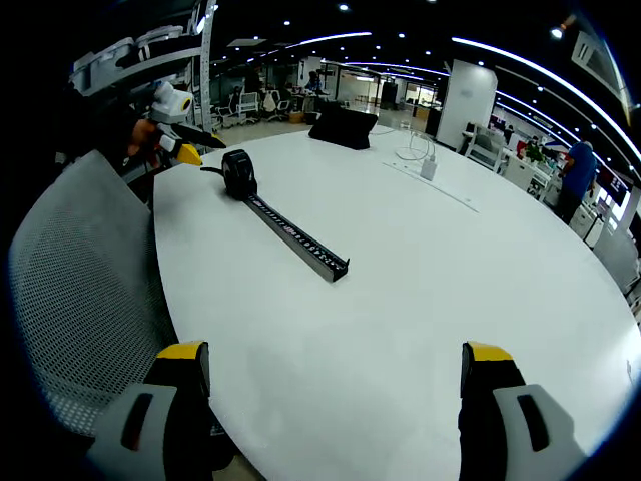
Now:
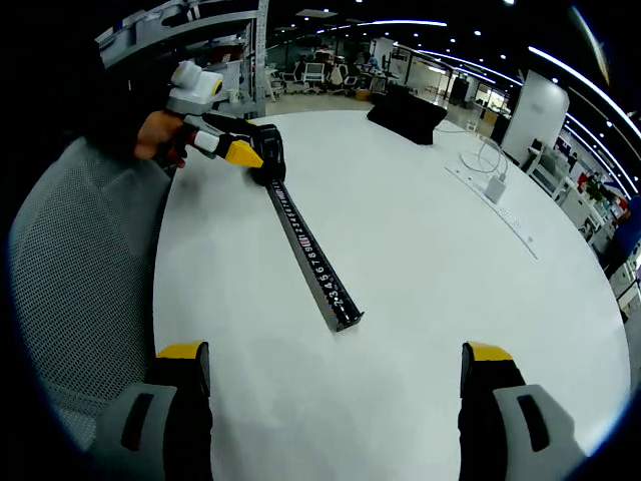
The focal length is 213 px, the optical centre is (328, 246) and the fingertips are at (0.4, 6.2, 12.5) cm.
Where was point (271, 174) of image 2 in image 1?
[246, 190]
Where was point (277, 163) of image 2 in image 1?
[249, 181]
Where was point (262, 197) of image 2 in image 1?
[242, 210]
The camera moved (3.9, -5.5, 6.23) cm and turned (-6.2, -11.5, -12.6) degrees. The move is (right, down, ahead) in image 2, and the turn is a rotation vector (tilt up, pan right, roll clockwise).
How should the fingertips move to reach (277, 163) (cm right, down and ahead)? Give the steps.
Match in image 1: (249, 181)
Lens distortion: too large to triangulate
Estimated depth ≈ 29.3 cm
Right of the camera ≈ -7.5 cm
Down from the camera ≈ -12.3 cm
From the fingertips = (right, down, depth) − fingertips = (-7.5, -12.3, 29.3) − (0.4, 6.2, 12.5) = (-7.9, -18.5, 16.8) cm
If I closed now, would that point be between the fingertips? no
